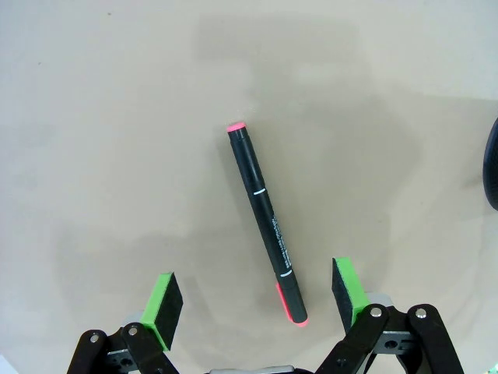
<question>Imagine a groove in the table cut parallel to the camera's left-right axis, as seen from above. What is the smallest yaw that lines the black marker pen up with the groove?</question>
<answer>About 72 degrees</answer>
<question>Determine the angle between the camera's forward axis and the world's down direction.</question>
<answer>About 20 degrees</answer>
